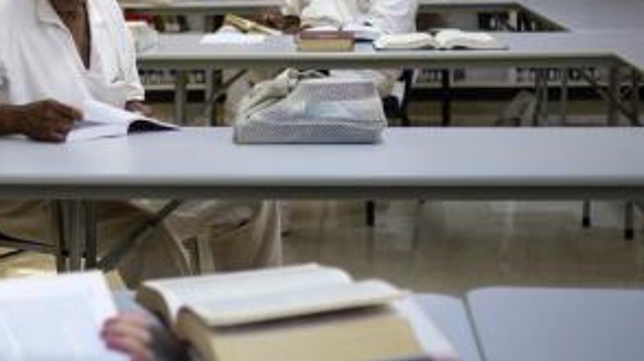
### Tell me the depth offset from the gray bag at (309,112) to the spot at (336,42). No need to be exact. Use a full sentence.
The depth of the spot at (336,42) exceeds that of the gray bag at (309,112) by 193 centimetres.

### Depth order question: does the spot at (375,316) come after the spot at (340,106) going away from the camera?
No.

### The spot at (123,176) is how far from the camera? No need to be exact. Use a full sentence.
The camera is separated from the spot at (123,176) by 446 centimetres.

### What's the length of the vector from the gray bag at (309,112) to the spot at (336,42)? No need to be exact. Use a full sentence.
The vector from the gray bag at (309,112) to the spot at (336,42) has a length of 198 centimetres.

